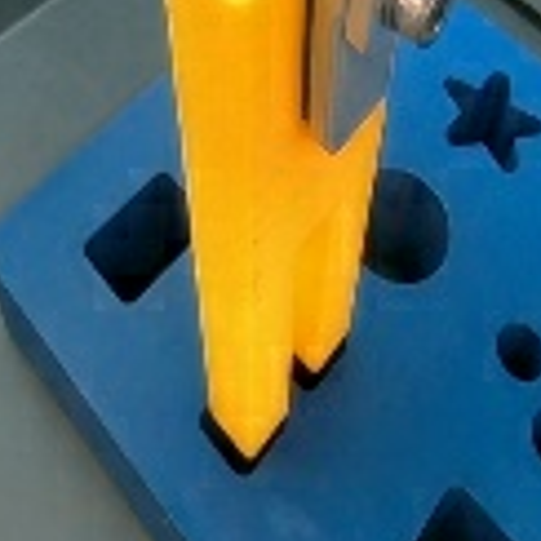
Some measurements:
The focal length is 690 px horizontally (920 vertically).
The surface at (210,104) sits 12.9 centimetres from the camera.
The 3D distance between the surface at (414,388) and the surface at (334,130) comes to 12.8 centimetres.
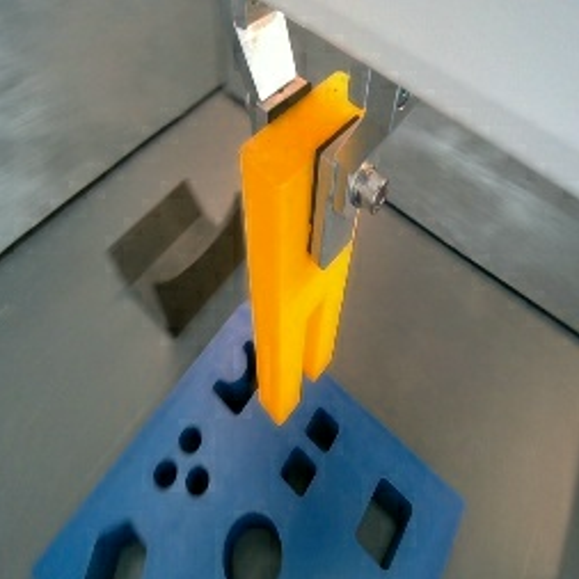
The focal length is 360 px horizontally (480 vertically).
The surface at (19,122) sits 43.5 centimetres from the camera.
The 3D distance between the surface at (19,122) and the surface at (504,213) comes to 59.3 centimetres.
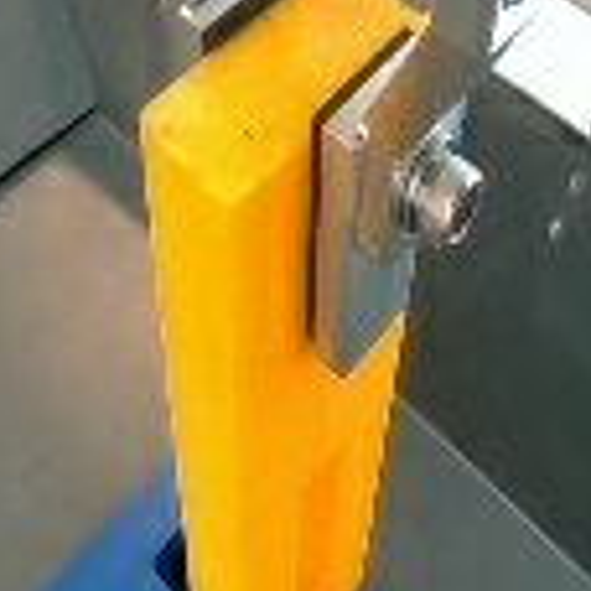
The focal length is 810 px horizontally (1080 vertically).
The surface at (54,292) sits 50.3 centimetres from the camera.
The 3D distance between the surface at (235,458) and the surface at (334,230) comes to 4.3 centimetres.
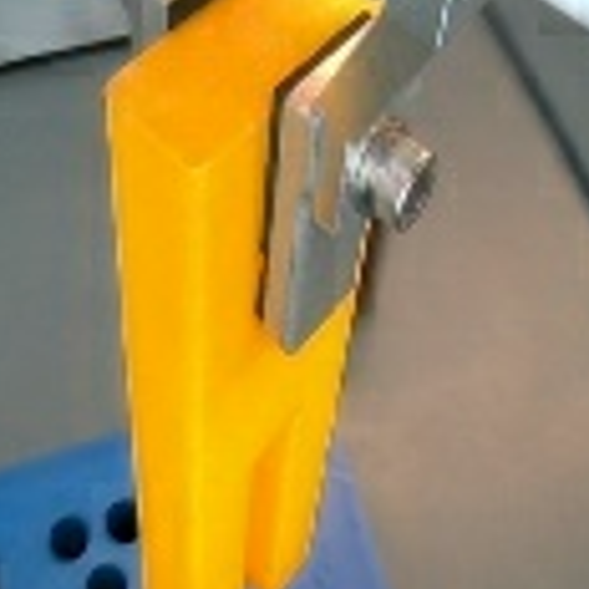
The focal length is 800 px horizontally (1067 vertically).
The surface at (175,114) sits 11.8 centimetres from the camera.
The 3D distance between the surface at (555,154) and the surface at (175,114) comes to 50.6 centimetres.
